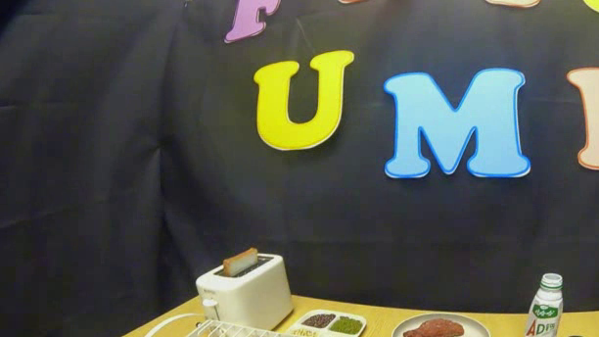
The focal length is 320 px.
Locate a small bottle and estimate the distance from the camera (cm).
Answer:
[543,317], 34.4 cm

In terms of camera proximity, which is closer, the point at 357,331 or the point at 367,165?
the point at 357,331

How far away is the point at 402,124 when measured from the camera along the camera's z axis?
74.4 centimetres

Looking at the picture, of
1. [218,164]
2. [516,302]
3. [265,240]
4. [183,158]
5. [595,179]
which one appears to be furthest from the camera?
[183,158]

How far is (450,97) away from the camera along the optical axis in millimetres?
687

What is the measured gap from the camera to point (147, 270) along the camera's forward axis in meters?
1.011

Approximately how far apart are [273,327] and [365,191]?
440 millimetres

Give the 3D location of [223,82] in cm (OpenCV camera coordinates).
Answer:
(-27.3, -32.9, 103.3)

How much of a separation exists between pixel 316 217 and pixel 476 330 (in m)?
0.511

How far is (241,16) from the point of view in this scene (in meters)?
1.030

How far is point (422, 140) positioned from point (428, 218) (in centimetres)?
21.7

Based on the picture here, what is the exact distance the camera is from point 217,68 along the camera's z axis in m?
1.057

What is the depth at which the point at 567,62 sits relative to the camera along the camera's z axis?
540 mm

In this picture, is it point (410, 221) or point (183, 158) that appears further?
point (183, 158)

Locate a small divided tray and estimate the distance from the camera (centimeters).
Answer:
[329, 325], 62.8 centimeters

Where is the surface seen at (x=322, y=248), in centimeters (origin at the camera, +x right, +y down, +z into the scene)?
(5.6, 24.2, 83.6)

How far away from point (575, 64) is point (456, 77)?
31.2 cm

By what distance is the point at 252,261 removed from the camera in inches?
28.42

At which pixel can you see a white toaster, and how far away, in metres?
(245, 290), 0.606 metres

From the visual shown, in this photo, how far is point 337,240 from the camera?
32.13 inches
